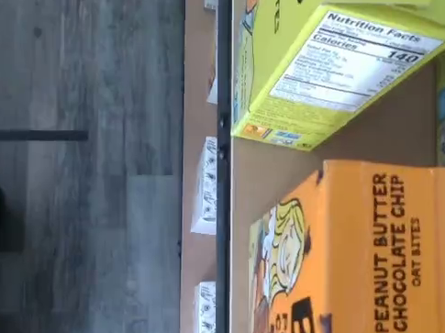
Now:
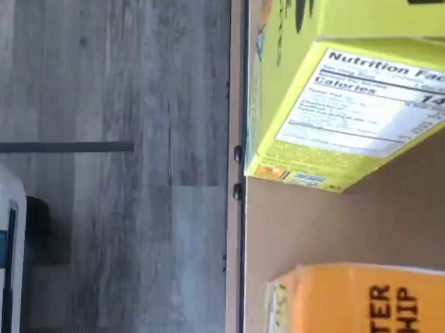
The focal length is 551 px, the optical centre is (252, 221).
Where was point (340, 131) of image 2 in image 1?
[323, 85]
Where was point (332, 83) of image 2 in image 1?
[326, 39]
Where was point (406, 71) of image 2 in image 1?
[381, 30]
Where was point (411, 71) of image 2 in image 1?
[385, 30]
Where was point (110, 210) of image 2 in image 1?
[65, 198]
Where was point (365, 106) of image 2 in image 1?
[346, 61]
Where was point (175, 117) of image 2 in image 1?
[130, 109]
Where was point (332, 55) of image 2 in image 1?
[330, 16]
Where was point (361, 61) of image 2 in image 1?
[351, 21]
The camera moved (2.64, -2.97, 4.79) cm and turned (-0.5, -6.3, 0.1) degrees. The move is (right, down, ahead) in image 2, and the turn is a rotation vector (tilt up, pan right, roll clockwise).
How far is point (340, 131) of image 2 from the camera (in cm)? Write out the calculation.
In image 1: (323, 85)
Lens distortion: small
Without the rotation = (323, 85) rotated by (0.5, 6.3, -0.1) degrees = (386, 77)
Shift in y = 77 - 131 = -54 px
Pixels from centre = 77 - 221 = -144 px
Depth = (focal length * move down - pixels from centre * move ahead) / shift = (551 * (-2.97) - (-144) * 4.79) / (-54) = (-1636.47 - (-689.76)) / (-54) = -946.71 / (-54) = 17.5 cm
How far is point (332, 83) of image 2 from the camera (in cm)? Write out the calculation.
In image 1: (326, 39)
Lens distortion: small
Without the rotation = (326, 39) rotated by (0.5, 6.3, -0.1) degrees = (389, 30)
Shift in x = 389 - 332 = 57 px
Pixels from centre = 389 - 252 = 137 px
Depth = (focal length * move right - pixels from centre * move ahead) / shift = (551 * 2.64 - 137 * 4.79) / 57 = (1454.64 - 656.23) / 57 = 798.41 / 57 = 14.0 cm
